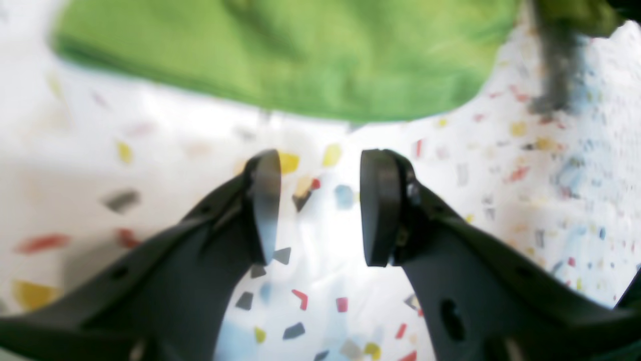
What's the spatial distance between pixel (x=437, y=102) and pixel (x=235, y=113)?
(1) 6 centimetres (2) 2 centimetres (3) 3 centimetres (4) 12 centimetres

4

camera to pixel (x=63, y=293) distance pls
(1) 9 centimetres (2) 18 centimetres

1

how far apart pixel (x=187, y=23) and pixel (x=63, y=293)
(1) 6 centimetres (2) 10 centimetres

2

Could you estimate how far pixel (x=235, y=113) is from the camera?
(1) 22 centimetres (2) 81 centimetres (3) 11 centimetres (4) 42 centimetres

3

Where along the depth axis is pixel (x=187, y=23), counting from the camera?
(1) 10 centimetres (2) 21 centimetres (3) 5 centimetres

1

